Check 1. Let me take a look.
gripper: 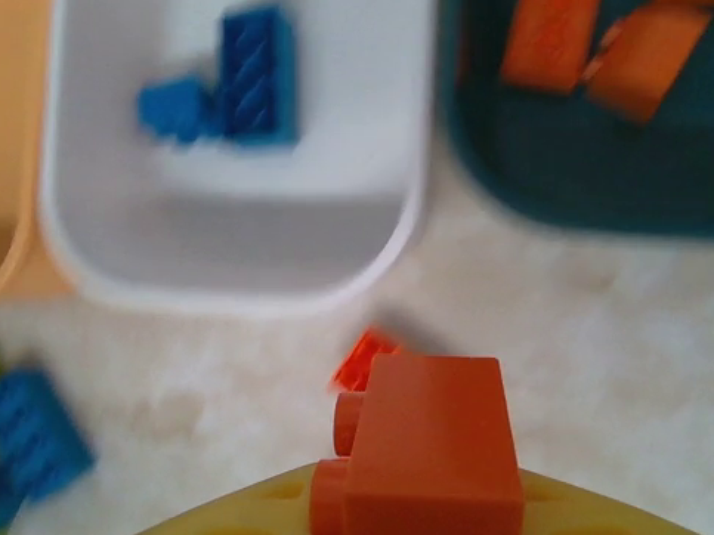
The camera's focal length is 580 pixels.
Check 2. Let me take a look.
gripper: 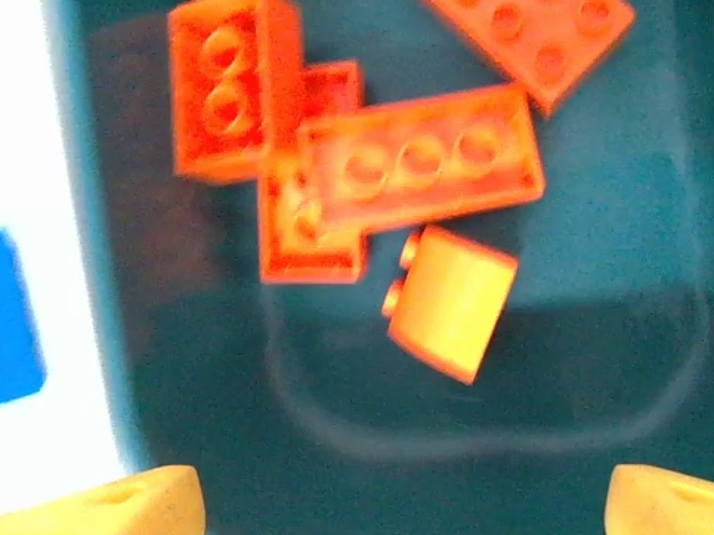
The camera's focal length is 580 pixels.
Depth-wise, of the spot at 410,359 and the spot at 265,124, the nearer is the spot at 265,124.
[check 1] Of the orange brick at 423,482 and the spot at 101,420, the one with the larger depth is the spot at 101,420.
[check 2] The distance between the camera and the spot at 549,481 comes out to 0.161 m.
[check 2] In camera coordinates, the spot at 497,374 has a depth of 0.178 m.
